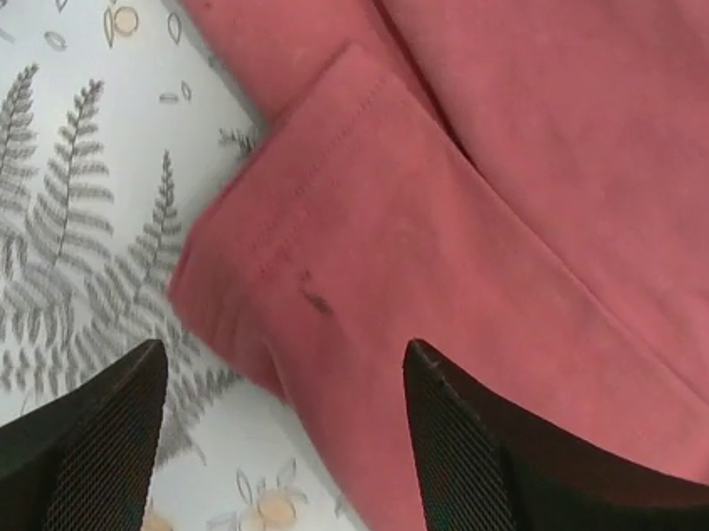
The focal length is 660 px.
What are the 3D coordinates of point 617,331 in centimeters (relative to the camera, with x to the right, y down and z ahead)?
(6.9, 1.8, 18.2)

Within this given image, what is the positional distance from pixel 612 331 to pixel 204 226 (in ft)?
0.370

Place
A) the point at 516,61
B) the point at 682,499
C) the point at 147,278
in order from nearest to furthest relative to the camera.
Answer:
the point at 682,499 < the point at 516,61 < the point at 147,278

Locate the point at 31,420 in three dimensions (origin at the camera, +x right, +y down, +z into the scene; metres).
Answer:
(-0.048, 0.023, 0.092)

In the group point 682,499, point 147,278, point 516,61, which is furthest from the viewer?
point 147,278

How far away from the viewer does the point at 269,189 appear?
176mm

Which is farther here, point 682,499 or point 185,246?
point 185,246

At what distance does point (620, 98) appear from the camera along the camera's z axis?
6.95 inches

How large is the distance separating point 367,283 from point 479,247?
0.031 m

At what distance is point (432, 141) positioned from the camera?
179 mm

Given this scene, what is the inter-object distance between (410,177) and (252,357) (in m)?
0.066

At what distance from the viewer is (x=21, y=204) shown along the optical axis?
0.189 m

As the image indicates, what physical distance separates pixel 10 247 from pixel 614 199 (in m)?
0.172

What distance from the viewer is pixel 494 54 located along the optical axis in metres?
0.173

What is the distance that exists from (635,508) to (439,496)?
2.52 inches

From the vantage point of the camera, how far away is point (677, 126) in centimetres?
17.8

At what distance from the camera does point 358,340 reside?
181mm

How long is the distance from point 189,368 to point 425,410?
0.322ft

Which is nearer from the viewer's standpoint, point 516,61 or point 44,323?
point 516,61

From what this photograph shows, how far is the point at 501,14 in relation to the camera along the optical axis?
173 millimetres

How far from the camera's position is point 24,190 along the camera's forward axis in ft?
0.618

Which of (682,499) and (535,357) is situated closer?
(682,499)

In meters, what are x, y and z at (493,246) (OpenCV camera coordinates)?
(0.037, -0.005, 0.181)
